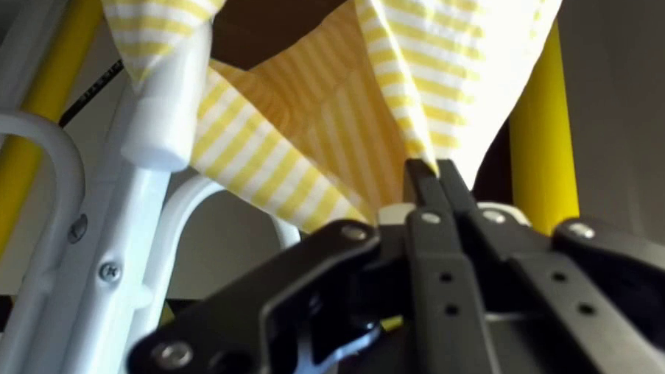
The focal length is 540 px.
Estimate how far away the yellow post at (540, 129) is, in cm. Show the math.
Physical span ≈ 6.1 cm
Endpoints: (510, 133), (568, 127)
Span in pixels = sqrt((568 - 510)^2 + (133 - 127)^2) = 58 px
Depth = focal length * physical span / span in pixels = 540 * 6.1 / 58 = 56.8 cm
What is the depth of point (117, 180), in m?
0.286
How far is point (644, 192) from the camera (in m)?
0.928
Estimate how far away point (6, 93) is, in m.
1.082
